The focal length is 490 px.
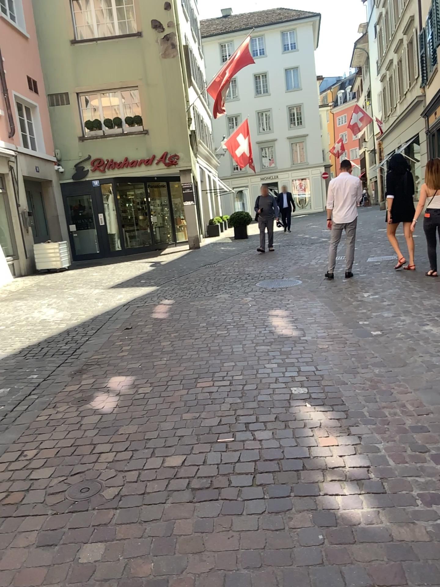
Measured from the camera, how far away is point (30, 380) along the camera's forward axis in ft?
13.5

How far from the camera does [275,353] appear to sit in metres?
4.18

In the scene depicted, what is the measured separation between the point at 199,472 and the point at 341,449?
73 centimetres

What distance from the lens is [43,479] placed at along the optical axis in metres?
2.51

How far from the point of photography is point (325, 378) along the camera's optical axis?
3514 mm

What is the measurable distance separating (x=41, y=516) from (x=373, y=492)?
1.47m

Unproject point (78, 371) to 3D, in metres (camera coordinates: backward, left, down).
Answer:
(-4.22, 1.23, 0.68)

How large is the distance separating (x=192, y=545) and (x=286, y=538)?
0.36m

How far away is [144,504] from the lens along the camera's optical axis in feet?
7.15

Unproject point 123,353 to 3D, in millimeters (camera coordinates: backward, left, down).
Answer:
(-4613, 912, 576)

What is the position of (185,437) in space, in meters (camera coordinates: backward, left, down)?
(-2.78, 0.20, 0.83)

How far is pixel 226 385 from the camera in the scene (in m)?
3.54

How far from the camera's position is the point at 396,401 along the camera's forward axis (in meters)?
3.05

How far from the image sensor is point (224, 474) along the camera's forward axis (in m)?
2.35

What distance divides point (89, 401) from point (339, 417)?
1755mm

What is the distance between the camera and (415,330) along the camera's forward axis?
453cm

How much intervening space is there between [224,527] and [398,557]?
655 millimetres
